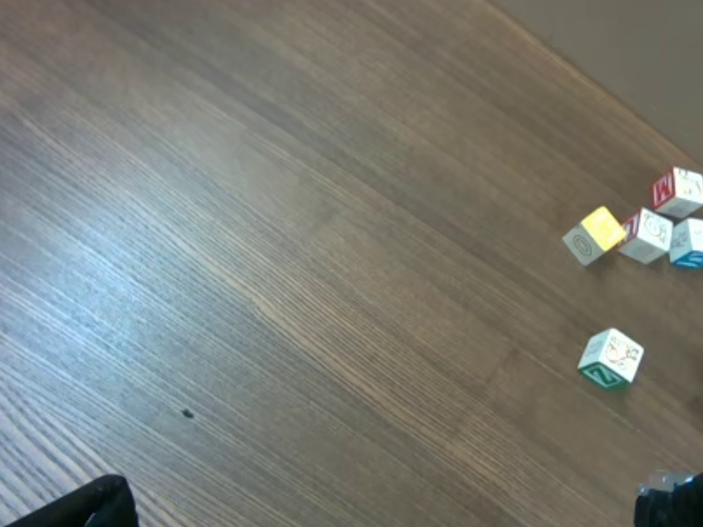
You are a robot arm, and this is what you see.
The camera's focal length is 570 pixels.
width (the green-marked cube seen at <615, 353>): 3.9 cm
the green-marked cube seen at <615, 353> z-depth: 40.4 cm
